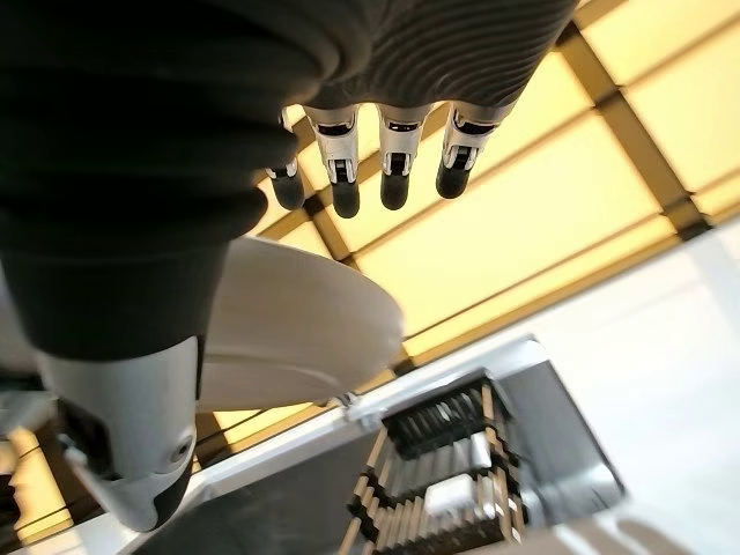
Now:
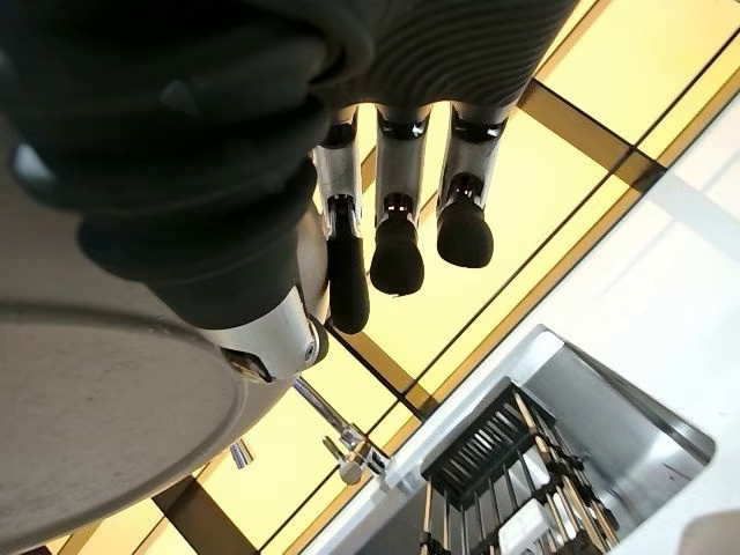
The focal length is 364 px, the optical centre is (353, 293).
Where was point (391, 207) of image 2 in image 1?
moved
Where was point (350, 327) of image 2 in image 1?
moved
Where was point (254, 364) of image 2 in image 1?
moved
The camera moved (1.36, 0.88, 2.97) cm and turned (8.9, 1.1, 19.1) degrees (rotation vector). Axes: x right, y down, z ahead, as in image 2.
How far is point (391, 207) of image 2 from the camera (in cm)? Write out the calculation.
Same point in image 1: it moved, so can't triangulate
Estimated depth ~ 15.0 cm
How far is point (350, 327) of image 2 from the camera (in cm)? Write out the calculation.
Same point in image 1: it moved, so can't triangulate
Estimated depth ~ 13.9 cm
